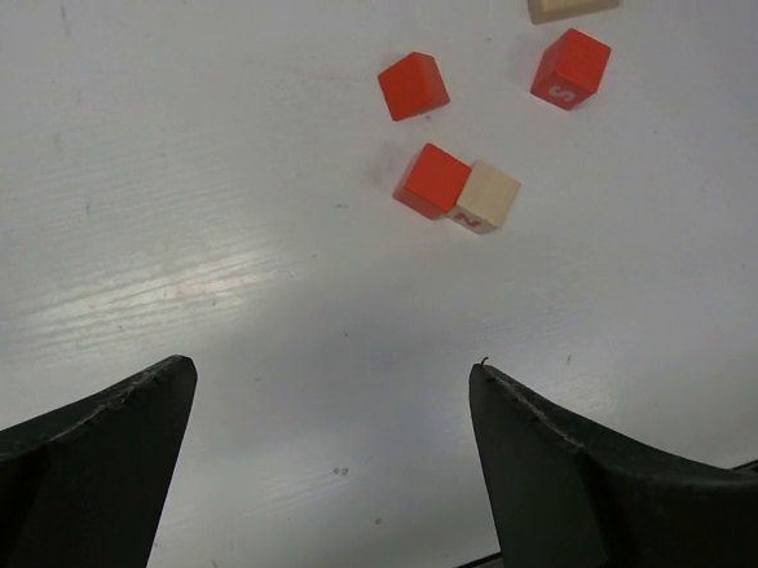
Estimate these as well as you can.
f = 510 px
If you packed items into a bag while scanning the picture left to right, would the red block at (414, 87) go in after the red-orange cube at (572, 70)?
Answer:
no
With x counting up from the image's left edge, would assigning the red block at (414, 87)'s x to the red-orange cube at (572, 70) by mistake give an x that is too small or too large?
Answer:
too small
